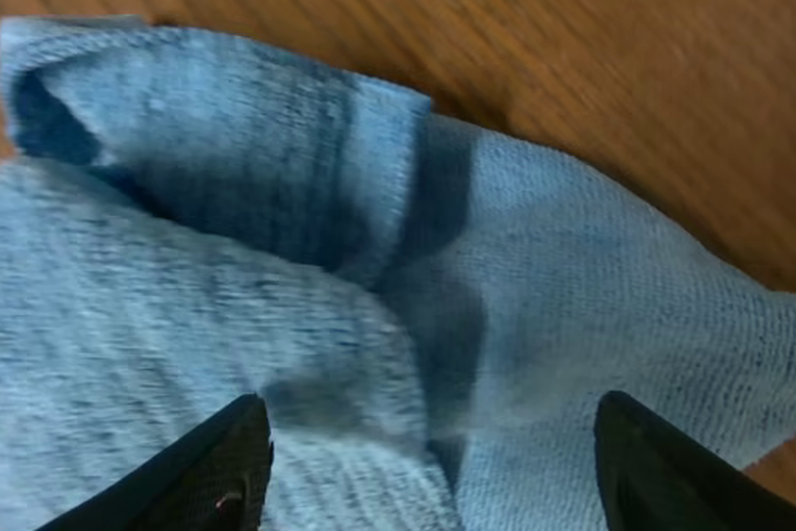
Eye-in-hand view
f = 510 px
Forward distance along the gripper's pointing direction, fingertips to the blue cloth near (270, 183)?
1.9 in.

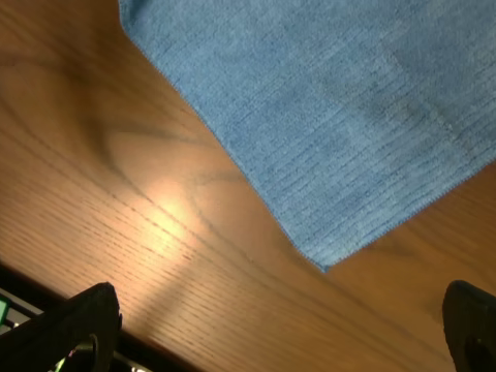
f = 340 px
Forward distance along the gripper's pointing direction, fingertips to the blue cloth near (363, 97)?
7.8 in.

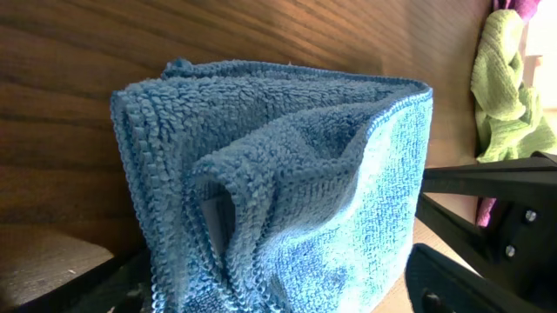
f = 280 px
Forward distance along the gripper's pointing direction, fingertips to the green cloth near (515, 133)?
11.3 in.

